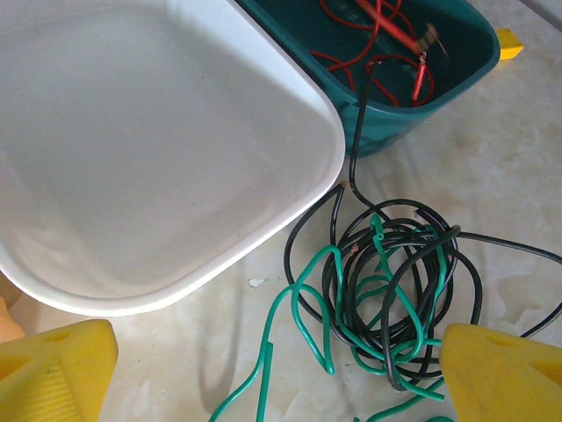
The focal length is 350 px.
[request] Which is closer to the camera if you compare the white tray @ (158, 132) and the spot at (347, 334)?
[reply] the spot at (347, 334)
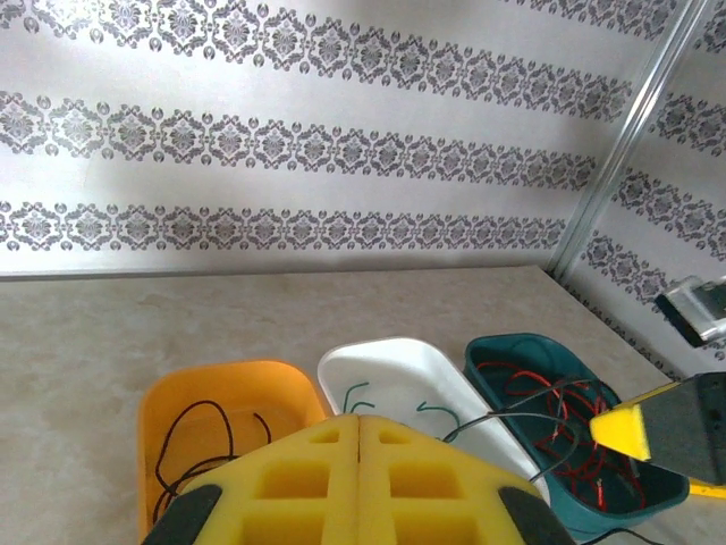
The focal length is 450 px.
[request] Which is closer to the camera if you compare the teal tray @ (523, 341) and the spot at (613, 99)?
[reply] the teal tray @ (523, 341)
